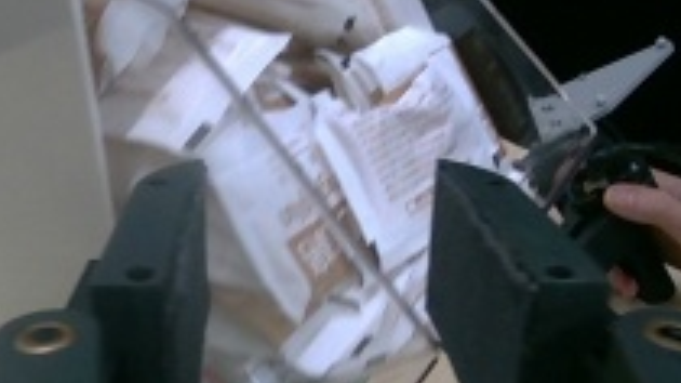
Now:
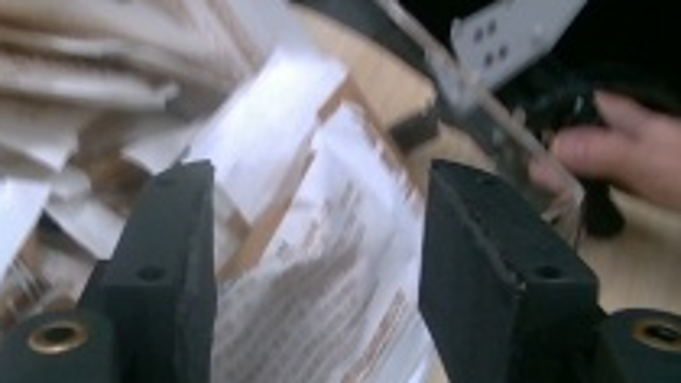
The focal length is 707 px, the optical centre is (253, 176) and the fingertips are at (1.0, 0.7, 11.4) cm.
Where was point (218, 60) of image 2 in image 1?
[369, 27]
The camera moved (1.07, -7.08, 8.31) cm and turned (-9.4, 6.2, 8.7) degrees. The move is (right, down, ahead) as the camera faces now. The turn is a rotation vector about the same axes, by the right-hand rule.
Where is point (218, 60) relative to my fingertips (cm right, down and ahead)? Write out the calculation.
In image 1: (369, 27)
Lens distortion: small
With the camera's turn undone = (369, 27) rotated by (9.4, -6.2, -8.7) degrees = (262, -108)
Disparity in y = -108 − 60 = -168 px
Pixels from centre = -108 − 176 = -284 px
Depth = (focal length × move down − pixels from centre × move ahead) / disparity = (707 × (-7.08) − (-284) × 8.31) / (-168) = (-5005.56 − (-2360.04)) / (-168) = -2645.52 / (-168) = 15.7 cm
Right of the camera = (x − centre x) × depth / focal length = (218 − 253) × 15.7 / 707 = -0.8 cm
Down from the camera = (y − centre y) × depth / focal length = (60 − 176) × 15.7 / 707 = -2.6 cm
From the fingertips = (right, down, depth) − fingertips = (-0.8, -2.6, 15.7) − (1.0, 0.7, 11.4) = (-1.8, -3.3, 4.3) cm
Would the fingertips close on that exact spot? no
